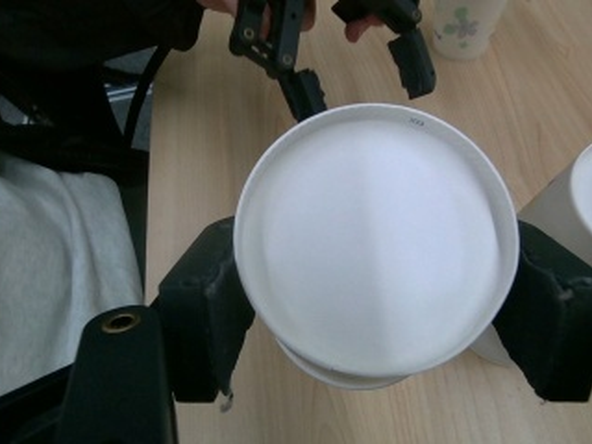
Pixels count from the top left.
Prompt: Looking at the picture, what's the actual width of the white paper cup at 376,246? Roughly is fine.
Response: 5cm

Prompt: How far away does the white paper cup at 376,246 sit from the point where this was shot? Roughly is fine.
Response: 8cm

